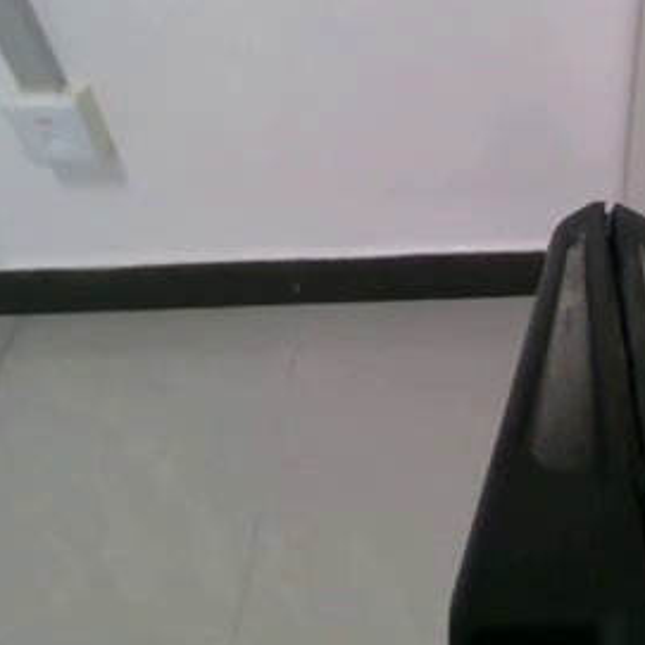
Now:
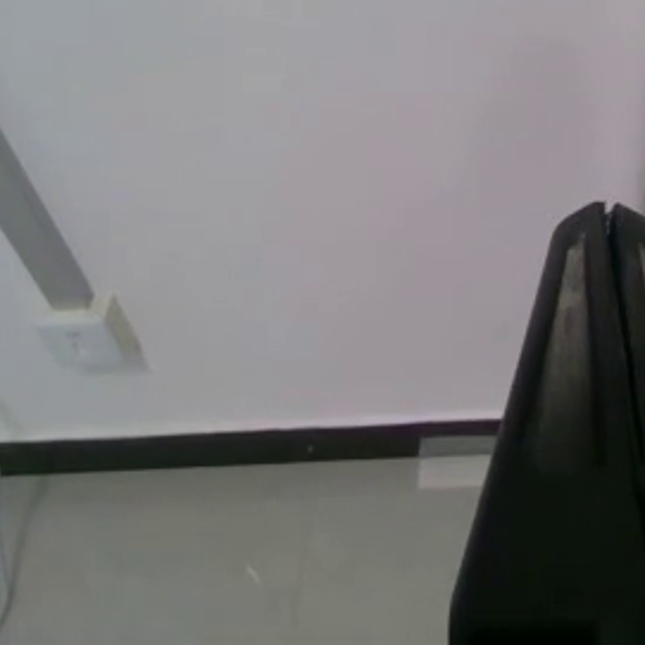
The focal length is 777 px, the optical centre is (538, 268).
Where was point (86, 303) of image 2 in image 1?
[58, 87]
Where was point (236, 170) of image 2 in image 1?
out of view
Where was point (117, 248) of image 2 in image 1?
[91, 19]
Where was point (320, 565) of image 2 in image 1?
[305, 396]
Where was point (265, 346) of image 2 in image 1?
[247, 152]
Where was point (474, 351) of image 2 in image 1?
[466, 162]
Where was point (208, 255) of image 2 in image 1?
[186, 31]
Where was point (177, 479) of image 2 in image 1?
[157, 319]
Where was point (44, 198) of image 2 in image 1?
out of view
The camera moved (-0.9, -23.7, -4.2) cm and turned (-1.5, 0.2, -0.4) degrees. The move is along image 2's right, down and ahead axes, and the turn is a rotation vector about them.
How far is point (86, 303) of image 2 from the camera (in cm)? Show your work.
Match in image 1: (58, 87)
Lens distortion: small
Corrected for the turn = (58, 87) rotated by (1.5, -0.2, 0.4) degrees = (52, 62)
Parallax in y = 62 − 303 = -241 px
Pixels from centre = 62 − 268 = -206 px
Depth = (focal length × move down − pixels from centre × move ahead) ÷ parallax = (777 × (-23.7) − (-206) × (-4.2)) ÷ (-241) = (-18414.9 − 865.2) ÷ (-241) = -19280.1 ÷ (-241) = 80.0 cm
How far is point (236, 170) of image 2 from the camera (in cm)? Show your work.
Match in image 1: out of view, so can't triangulate
Depth by eye ≈ 70.7 cm
